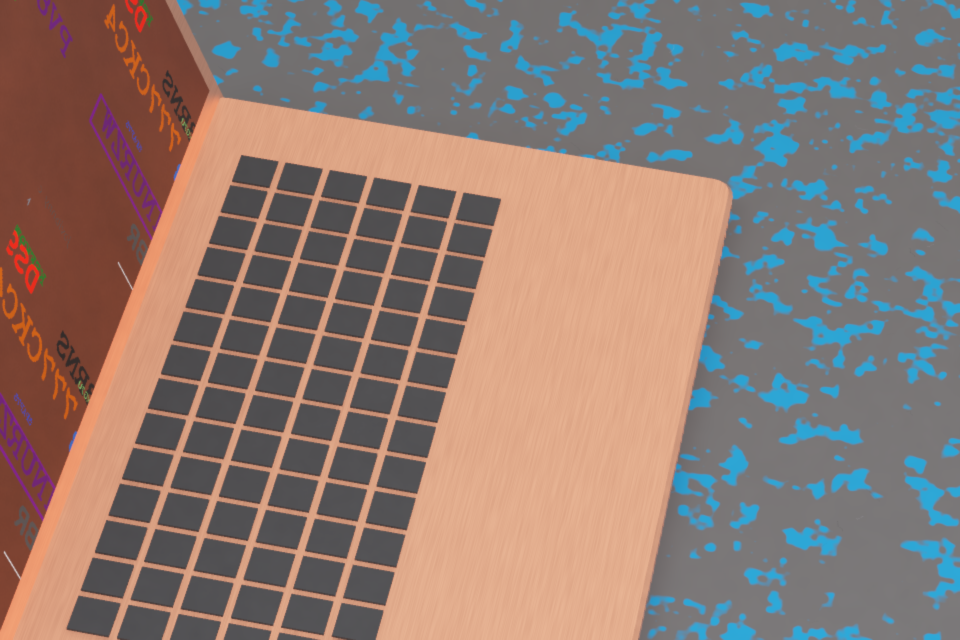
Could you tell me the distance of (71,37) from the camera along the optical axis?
4.387 feet

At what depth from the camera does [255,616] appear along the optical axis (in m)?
1.258

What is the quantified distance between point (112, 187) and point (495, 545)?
8.48 inches

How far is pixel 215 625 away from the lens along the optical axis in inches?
49.38

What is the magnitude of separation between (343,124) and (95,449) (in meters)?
0.211

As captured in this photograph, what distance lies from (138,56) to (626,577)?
301 millimetres

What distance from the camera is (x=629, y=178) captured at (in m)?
1.435

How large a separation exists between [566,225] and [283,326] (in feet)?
0.429

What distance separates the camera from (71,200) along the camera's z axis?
4.341ft

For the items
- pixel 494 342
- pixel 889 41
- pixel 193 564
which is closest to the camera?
pixel 193 564

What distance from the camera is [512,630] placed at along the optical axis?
1260 mm

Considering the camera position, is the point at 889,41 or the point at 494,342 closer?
the point at 494,342

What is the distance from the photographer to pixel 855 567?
51.38 inches

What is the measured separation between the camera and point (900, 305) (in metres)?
1.406

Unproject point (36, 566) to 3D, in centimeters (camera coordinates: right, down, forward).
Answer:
(-16.4, 9.1, 126.9)

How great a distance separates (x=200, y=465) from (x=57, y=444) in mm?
56

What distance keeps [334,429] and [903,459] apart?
22.4 centimetres

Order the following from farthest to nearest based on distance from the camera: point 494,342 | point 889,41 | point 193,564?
point 889,41 > point 494,342 > point 193,564

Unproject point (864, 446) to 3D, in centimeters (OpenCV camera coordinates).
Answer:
(15.2, 5.0, 135.0)

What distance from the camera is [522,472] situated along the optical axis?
4.316 feet

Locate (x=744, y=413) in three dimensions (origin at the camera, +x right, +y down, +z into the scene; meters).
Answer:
(0.105, 0.037, 1.359)

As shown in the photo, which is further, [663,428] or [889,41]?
[889,41]
